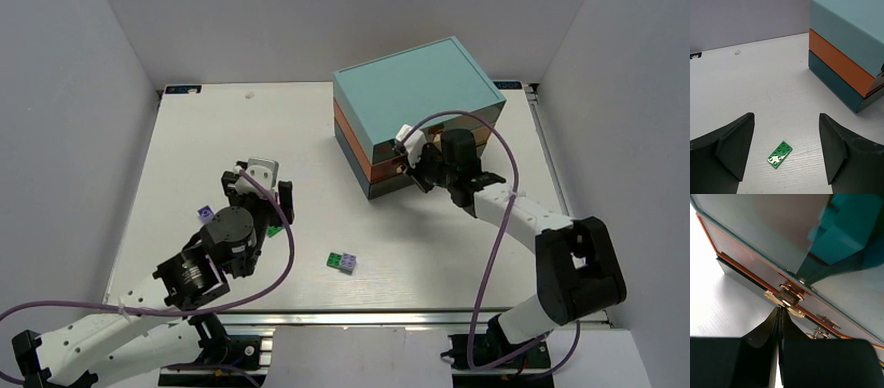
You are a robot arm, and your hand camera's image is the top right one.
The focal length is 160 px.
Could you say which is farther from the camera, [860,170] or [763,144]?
[763,144]

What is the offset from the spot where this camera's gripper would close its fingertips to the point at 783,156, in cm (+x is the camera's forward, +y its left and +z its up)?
(25.0, 0.9, -13.2)

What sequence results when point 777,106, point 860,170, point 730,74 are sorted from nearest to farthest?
point 860,170 < point 777,106 < point 730,74

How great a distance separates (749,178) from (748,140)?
30.2 centimetres

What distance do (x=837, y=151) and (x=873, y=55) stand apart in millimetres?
271

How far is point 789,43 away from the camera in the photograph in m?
0.664

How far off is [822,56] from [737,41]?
15.83 inches

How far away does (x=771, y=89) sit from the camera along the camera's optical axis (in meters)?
0.533

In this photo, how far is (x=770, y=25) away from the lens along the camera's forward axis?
0.645 m

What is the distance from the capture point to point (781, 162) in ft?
1.292

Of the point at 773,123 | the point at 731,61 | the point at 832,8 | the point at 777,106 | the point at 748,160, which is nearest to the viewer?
the point at 832,8

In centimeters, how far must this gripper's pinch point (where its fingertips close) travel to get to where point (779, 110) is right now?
33.6

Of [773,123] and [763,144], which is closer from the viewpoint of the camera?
[763,144]

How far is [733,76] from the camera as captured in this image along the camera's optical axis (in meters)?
0.583

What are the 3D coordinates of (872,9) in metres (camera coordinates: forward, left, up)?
(0.333, -0.183, 0.188)

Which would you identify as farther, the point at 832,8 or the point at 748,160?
the point at 748,160

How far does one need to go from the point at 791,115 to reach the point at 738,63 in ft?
1.018

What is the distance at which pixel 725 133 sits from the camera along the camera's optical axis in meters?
0.093

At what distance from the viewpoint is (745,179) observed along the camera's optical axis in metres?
0.383

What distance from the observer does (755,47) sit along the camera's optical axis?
0.668 meters

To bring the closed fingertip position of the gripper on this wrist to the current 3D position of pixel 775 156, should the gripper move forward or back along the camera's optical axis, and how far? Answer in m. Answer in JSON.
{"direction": "forward", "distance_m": 0.251}

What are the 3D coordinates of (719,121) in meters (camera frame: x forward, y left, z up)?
(0.482, 0.204, -0.074)

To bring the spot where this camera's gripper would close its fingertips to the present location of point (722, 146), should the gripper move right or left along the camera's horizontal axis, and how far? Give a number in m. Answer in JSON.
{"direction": "left", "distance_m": 0.033}

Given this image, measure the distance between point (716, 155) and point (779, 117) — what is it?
393 mm

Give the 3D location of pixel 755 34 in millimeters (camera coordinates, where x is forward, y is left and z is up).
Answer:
(668, 130, 259)

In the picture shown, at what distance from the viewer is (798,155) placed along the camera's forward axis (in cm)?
40.2

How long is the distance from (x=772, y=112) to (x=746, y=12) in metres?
0.392
